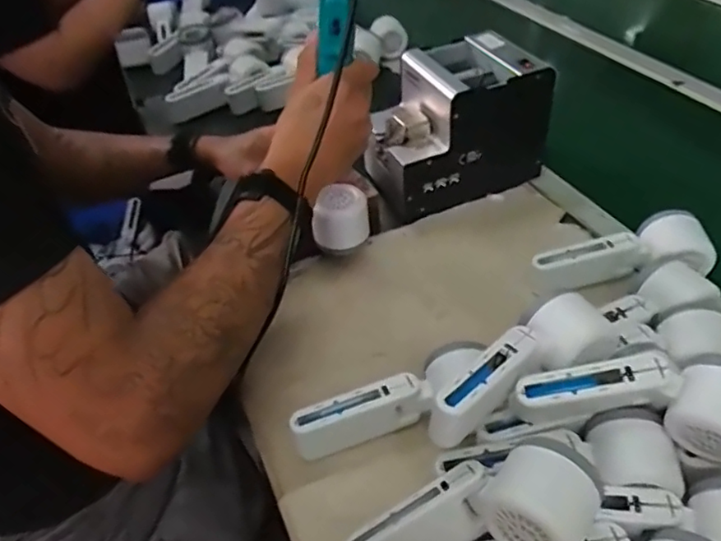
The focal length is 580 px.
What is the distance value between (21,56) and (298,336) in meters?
0.592

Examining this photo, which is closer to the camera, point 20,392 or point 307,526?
point 20,392

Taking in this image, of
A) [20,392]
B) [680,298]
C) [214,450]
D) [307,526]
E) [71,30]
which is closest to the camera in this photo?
[20,392]

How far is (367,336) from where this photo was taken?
0.542 m

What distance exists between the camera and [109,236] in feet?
3.860

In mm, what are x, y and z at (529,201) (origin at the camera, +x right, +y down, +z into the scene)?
(192, -79, 660)

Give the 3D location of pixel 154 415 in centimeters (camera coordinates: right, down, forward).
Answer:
(-13.3, 9.3, 37.4)

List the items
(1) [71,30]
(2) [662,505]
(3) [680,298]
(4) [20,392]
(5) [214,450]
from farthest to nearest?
1. (1) [71,30]
2. (5) [214,450]
3. (3) [680,298]
4. (2) [662,505]
5. (4) [20,392]

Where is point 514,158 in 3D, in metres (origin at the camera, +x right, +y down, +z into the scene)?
(0.172, -0.126, 0.652)

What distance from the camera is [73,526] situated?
56.6 cm

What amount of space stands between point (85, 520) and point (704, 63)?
5.101 ft

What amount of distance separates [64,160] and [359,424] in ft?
1.498

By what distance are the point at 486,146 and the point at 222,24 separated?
513mm

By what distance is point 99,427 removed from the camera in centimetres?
36.3

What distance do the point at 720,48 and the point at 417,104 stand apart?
1102 millimetres

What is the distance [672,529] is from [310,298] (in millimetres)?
355

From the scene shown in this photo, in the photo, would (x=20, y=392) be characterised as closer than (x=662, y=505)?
Yes

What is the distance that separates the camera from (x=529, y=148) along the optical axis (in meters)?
0.650

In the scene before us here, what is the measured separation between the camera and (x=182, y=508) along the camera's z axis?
59.6cm

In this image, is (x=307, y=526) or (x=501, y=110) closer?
(x=307, y=526)

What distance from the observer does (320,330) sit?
1.818 ft

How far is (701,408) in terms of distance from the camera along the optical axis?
1.260 feet

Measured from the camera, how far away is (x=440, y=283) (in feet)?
1.864
